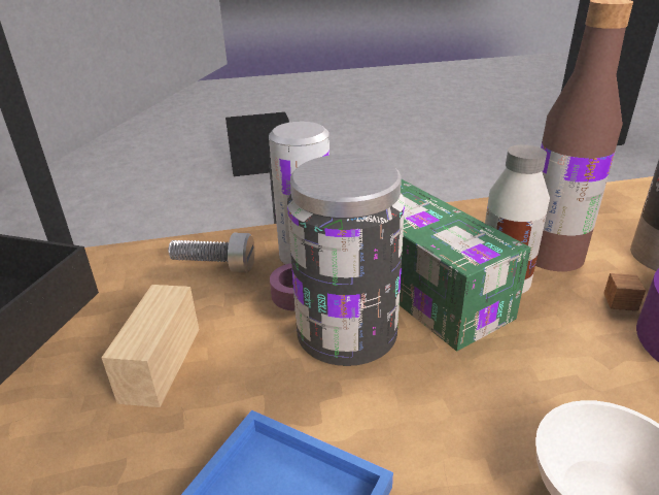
**please estimate depth for the bottle at <583, 139>**
44 centimetres

**In this image, which is closer: the bolt at <217, 252> or the spot at <632, 218>?**
The bolt at <217, 252>

**the depth at the spot at <115, 324>?**
46 centimetres

**Taking 60 centimetres as the threshold, is the spot at <475, 245> beyond it from the camera? Answer yes or no.**
No

